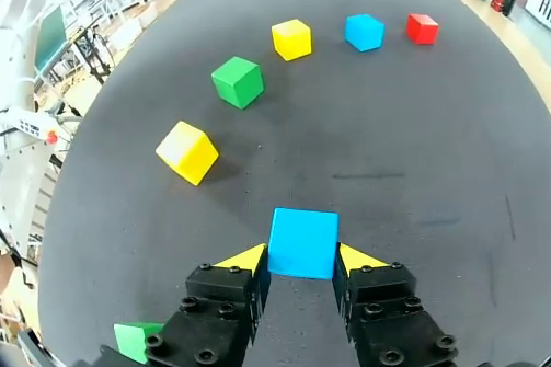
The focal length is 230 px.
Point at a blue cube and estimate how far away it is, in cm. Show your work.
Position in the image: (303, 242)
Edge pixels: (268, 240), (335, 247)
Span in pixels = sqrt((335 - 268)**2 + (247 - 240)**2) = 67 px
Physical span ~ 3.0 cm
Depth = focal length * physical span / span in pixels = 230 * 3.0 / 67 = 10.3 cm
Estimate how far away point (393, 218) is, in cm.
14.2
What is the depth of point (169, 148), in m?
0.138
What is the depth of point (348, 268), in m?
0.077
